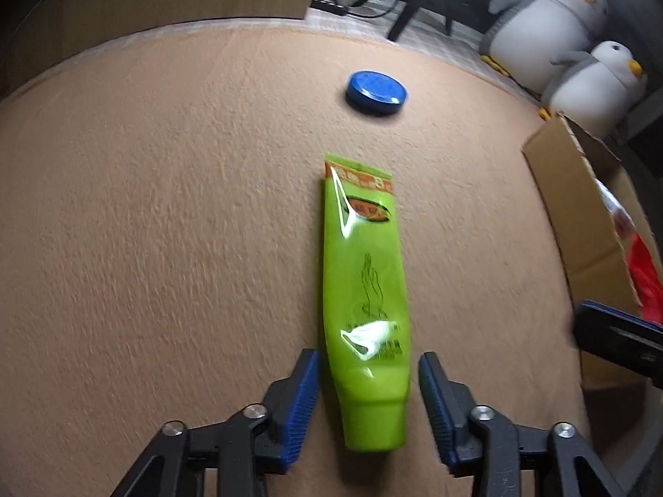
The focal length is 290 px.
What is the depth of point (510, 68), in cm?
33.5
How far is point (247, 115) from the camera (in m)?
0.157
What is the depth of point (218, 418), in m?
0.102
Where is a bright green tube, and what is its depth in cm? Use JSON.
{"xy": [366, 290], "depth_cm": 12.2}
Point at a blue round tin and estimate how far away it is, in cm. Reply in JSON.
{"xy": [376, 91], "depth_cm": 18.6}
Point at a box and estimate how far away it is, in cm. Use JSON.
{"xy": [582, 216], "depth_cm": 18.6}
